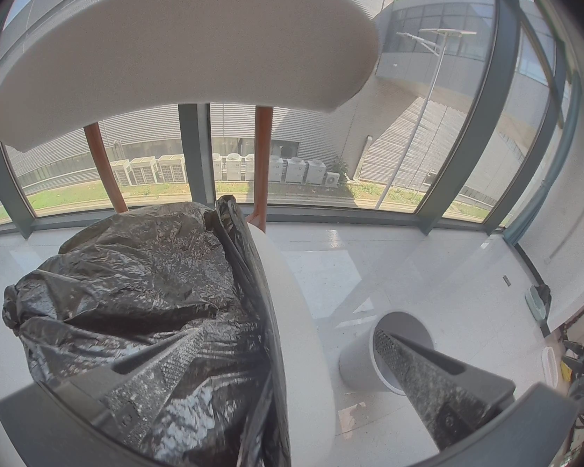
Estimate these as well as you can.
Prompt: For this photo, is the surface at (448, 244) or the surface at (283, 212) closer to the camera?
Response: surface at (283, 212)

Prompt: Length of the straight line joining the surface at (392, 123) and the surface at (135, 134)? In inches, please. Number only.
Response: 46.3

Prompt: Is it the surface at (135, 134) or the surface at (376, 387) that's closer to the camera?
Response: surface at (376, 387)

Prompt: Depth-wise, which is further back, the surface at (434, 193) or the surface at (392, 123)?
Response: surface at (434, 193)

